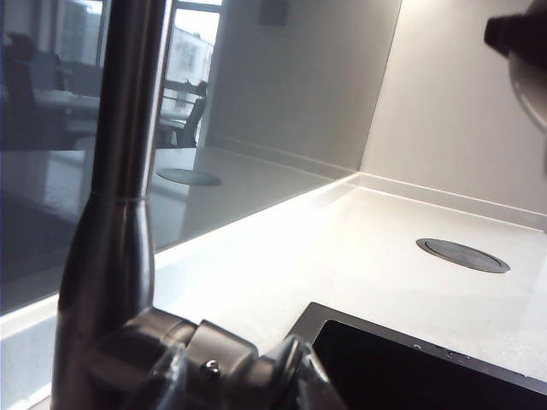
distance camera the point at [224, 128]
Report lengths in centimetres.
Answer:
40.9 cm
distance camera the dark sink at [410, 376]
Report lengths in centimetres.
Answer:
35.5 cm
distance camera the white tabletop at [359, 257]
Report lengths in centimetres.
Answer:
61.8 cm
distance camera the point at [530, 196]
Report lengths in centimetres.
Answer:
118.6 cm
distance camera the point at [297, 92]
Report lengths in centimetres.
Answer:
58.3 cm
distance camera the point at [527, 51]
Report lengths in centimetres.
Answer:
16.9 cm
